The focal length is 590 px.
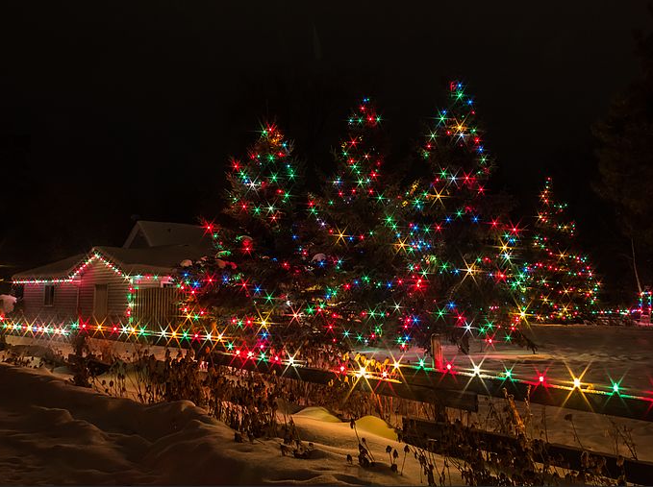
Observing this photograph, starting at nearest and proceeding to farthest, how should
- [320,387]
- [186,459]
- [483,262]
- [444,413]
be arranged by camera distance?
[186,459] → [444,413] → [320,387] → [483,262]

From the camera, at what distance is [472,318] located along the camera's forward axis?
10.9m

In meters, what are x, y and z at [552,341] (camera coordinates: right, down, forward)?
(7.32, 3.17, 19.00)

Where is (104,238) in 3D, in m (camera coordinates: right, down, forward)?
(-18.99, -0.42, 51.45)

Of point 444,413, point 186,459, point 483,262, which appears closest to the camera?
point 186,459

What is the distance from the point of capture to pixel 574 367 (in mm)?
11856

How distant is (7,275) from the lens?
4542cm

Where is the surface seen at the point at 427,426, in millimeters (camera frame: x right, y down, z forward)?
(965, 1751, 5645)

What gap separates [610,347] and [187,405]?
14.0m

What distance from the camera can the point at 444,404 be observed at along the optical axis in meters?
5.87

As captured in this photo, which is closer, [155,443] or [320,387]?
[155,443]

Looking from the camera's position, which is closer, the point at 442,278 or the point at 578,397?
the point at 578,397

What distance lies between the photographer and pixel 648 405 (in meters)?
4.58

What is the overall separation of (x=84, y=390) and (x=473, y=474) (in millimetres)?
5421

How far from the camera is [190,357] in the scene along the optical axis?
350 inches

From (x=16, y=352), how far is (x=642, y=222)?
15634mm

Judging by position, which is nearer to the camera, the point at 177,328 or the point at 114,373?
the point at 114,373

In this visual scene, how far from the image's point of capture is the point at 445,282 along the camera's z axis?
11.0 m

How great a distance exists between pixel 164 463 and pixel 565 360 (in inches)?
422

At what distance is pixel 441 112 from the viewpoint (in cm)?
1179

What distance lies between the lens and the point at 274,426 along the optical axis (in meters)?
5.51

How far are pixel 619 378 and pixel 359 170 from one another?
6033 millimetres

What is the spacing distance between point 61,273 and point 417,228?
874 inches
